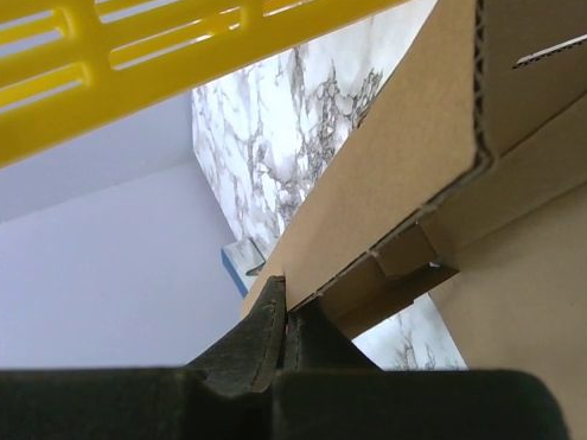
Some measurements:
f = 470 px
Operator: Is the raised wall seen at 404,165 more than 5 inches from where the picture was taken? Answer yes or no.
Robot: No.
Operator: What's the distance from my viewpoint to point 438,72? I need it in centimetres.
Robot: 7.0 centimetres.
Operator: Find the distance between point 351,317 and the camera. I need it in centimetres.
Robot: 25.7 centimetres.
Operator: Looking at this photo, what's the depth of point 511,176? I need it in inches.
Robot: 8.6 inches.
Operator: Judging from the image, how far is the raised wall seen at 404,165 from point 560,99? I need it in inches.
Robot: 4.9 inches.
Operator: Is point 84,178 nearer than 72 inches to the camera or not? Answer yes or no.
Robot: Yes.
